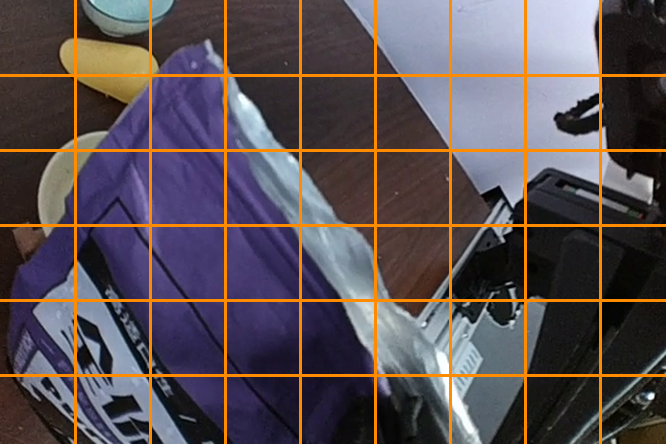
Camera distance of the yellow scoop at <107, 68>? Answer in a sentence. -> The distance from the camera to the yellow scoop at <107, 68> is 35.0 cm.
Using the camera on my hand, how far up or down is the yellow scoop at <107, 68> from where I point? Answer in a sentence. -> To line the gripper up with the yellow scoop at <107, 68> in its own frame, it must move 5.5 cm up.
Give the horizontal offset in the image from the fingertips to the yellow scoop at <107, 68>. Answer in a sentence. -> The left/right displacement of the yellow scoop at <107, 68> relative to the tool tip is 27.8 cm to the left.
